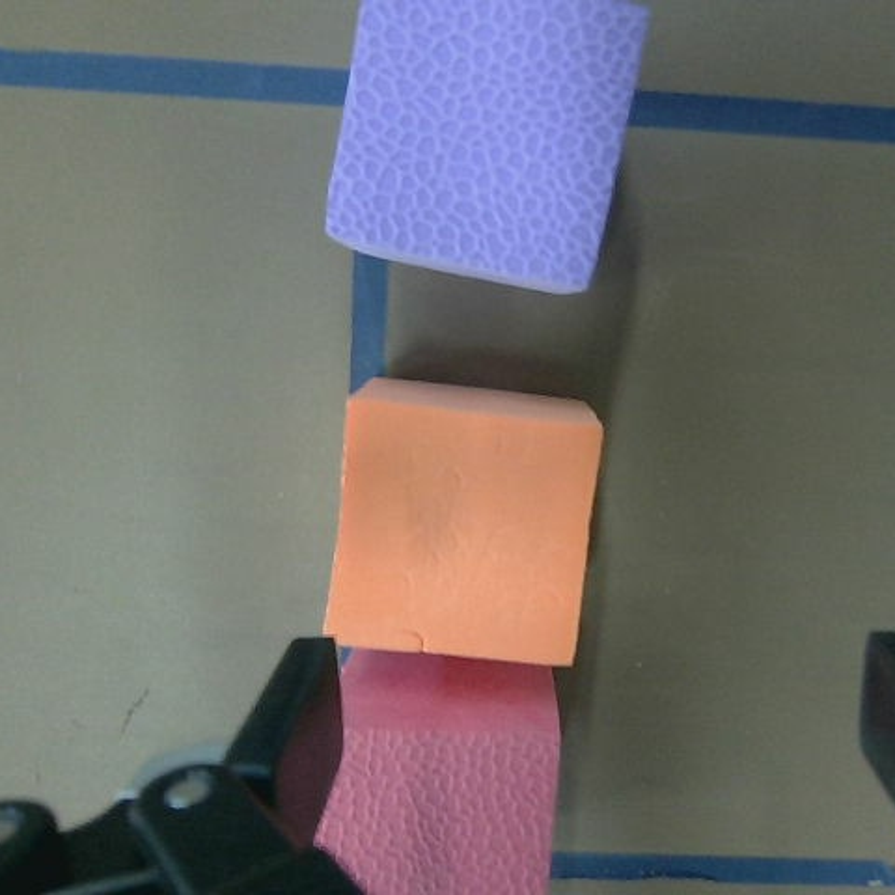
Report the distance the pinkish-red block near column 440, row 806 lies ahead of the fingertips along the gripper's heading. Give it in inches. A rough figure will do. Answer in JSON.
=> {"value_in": 2}
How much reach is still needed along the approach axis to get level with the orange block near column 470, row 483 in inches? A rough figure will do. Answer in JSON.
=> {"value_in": 2}
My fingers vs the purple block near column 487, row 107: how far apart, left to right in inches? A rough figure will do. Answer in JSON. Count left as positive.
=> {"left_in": 1}
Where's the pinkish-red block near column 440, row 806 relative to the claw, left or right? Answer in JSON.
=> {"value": "left"}
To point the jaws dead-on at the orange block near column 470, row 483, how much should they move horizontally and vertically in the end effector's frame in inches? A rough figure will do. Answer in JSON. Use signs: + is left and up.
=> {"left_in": 1, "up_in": 1}
